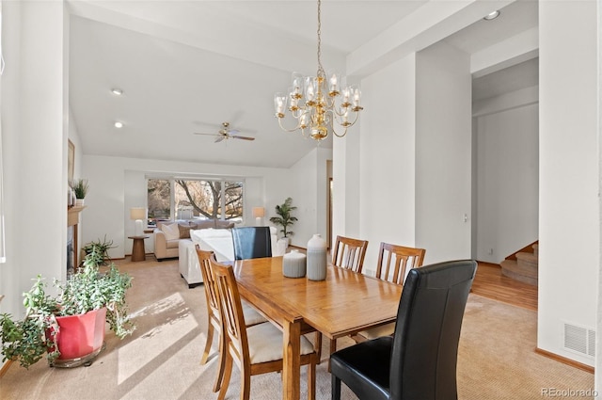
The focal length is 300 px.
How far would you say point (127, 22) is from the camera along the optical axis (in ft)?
9.34

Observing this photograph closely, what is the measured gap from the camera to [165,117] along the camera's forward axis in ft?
17.8

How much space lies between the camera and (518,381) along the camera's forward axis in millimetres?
2016

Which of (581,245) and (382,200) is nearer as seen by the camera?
(581,245)

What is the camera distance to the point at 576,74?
222cm

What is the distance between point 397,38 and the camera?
3.37 meters

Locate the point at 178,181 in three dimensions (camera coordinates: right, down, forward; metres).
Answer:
(-3.24, -0.50, 7.87)

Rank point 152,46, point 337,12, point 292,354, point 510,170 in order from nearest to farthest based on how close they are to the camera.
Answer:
point 292,354 → point 337,12 → point 152,46 → point 510,170

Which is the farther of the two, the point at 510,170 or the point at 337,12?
the point at 510,170

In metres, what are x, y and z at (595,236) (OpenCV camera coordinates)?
(2.20, 0.27, 2.22)

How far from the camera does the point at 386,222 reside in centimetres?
391

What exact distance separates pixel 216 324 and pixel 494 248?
5.53 meters

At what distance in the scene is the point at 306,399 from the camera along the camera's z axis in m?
1.84

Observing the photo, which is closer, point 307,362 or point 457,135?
point 307,362

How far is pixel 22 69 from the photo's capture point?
2336mm

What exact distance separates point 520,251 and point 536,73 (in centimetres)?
288

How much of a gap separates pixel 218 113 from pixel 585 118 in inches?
197

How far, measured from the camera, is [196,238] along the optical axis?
4.62 m

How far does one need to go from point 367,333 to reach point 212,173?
21.5ft

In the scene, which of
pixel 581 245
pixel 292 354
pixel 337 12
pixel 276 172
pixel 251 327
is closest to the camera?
pixel 292 354

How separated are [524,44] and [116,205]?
25.2 ft

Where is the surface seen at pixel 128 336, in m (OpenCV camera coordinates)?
(-1.54, 1.22, 2.67)

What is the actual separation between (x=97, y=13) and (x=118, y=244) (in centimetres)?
516
